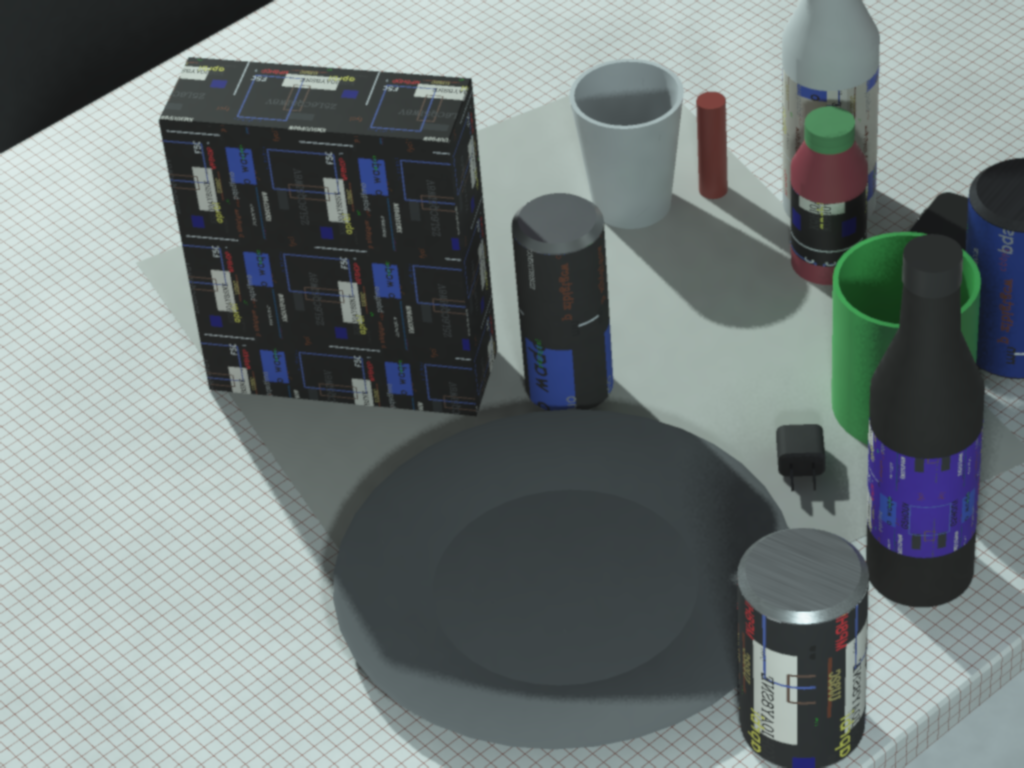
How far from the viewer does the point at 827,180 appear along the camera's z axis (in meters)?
1.749

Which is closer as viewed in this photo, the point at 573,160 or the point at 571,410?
the point at 571,410

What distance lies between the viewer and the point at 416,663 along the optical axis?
158.1 cm

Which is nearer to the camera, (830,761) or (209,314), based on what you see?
(830,761)

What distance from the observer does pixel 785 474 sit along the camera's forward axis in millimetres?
1679

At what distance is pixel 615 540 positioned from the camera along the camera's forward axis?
1.649m

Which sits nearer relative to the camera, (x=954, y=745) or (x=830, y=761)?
(x=830, y=761)

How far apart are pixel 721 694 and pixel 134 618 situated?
33.8cm

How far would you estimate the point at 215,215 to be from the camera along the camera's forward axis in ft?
5.473

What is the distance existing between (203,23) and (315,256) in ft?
5.807

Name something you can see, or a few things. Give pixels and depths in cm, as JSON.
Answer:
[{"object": "cylinder", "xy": [712, 144], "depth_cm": 183.9}, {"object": "bottle", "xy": [827, 194], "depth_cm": 175.3}]

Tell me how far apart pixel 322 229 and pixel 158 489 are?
187mm

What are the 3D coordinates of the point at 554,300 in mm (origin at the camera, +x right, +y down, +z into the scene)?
(24, -48, 1666)

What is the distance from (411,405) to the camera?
1741 mm

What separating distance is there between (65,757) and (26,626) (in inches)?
4.03

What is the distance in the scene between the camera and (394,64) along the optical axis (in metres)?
1.999

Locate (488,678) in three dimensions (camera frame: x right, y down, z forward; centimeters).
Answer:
(-1.3, 16.0, 157.7)

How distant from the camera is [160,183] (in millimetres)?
1921
